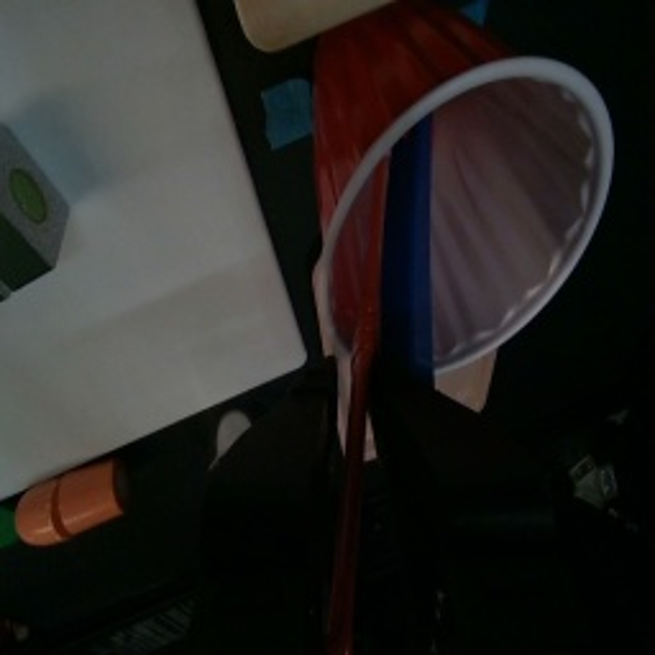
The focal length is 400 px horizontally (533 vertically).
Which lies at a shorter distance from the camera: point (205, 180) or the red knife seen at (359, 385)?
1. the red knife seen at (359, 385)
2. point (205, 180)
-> 1
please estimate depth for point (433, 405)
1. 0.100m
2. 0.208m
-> 1
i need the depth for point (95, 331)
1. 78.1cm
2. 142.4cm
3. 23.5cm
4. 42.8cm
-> 3
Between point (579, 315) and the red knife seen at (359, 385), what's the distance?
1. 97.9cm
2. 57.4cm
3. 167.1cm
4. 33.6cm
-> 4
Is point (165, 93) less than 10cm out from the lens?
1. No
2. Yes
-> 1
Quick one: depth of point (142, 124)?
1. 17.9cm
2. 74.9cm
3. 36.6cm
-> 1
